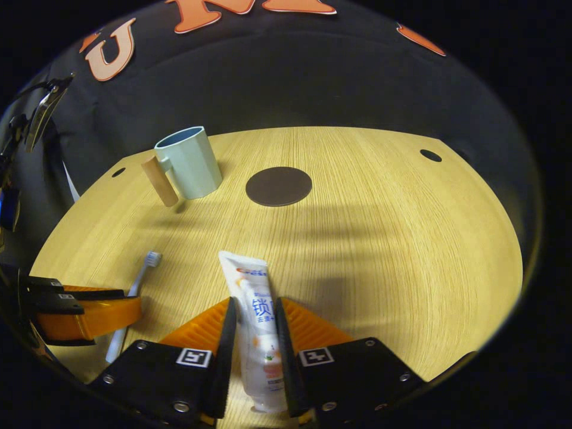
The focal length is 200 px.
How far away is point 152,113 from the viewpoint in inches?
14.73

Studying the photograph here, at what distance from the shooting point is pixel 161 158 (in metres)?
0.197

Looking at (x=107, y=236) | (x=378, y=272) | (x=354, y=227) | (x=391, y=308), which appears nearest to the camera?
(x=391, y=308)

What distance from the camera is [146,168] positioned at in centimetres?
16.2

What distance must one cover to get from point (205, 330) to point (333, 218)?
16.3 cm

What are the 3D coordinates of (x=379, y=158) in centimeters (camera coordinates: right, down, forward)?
(15.8, -10.4, 27.6)

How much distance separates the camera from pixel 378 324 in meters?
0.113

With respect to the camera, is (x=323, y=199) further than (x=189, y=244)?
Yes

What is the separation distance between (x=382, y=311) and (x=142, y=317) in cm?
22.0

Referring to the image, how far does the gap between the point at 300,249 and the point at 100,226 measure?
36.6 centimetres

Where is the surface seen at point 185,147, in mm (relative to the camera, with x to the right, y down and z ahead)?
(-116, -92, 190)

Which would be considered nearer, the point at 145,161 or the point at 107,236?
the point at 145,161

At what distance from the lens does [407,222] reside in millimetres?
180

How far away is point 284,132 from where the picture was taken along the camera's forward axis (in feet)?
1.267

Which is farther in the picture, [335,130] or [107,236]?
[335,130]

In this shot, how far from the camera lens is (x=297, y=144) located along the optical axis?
0.331 m

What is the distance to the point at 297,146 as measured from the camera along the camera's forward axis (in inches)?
12.85

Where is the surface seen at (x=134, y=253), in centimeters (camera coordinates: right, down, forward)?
(-19.2, 5.7, 18.4)

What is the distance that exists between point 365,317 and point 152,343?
143mm

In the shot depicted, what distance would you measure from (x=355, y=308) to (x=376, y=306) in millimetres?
19

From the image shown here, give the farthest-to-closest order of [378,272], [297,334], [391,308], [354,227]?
[354,227]
[378,272]
[391,308]
[297,334]

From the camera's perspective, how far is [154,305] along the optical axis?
0.439ft

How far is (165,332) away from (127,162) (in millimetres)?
645
